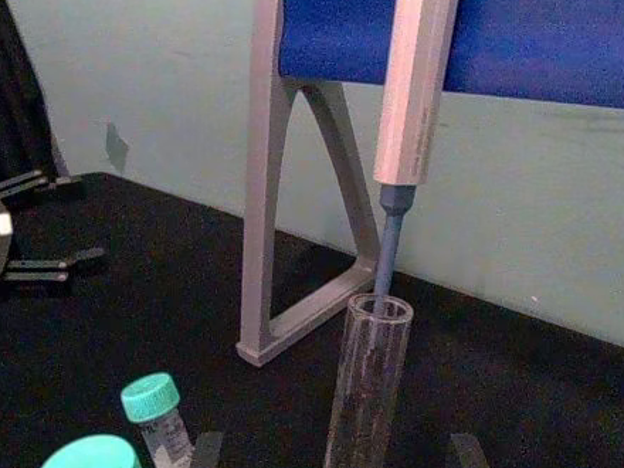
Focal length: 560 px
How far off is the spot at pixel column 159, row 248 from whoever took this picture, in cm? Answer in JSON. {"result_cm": 61.9}
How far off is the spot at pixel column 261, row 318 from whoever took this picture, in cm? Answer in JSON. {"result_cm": 40.9}
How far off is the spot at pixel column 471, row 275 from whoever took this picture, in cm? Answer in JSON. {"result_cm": 47.1}
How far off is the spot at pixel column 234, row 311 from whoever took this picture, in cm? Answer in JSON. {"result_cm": 49.1}
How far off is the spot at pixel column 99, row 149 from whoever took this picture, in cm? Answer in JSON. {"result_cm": 87.3}
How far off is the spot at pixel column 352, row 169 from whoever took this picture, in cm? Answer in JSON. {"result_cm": 44.2}
